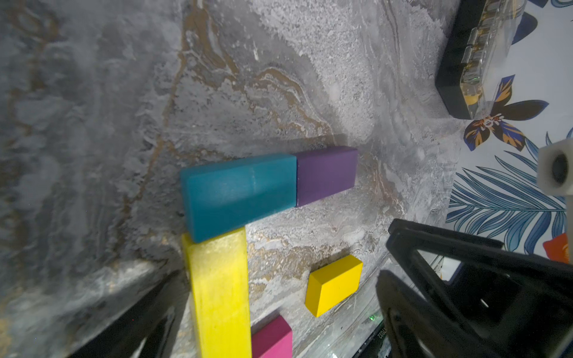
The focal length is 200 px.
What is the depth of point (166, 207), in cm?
9.2
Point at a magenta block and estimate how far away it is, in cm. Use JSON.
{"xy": [271, 341], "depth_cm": 13.8}
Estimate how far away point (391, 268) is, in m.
0.29
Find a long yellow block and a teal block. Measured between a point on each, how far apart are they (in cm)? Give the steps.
Long yellow block: pixel (215, 259), depth ≈ 9.7 cm
Teal block: pixel (235, 191), depth ≈ 9.5 cm
Offset in the image plane ≈ 3.2 cm
Depth offset = 9.7 − 9.5 = 0.2 cm
Straight-line distance = √(offset in the image plane² + depth offset²) = √(3.2² + 0.2²) = 3.2 cm
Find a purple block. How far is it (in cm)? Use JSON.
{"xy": [325, 167], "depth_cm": 13.0}
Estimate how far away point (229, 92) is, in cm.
9.9
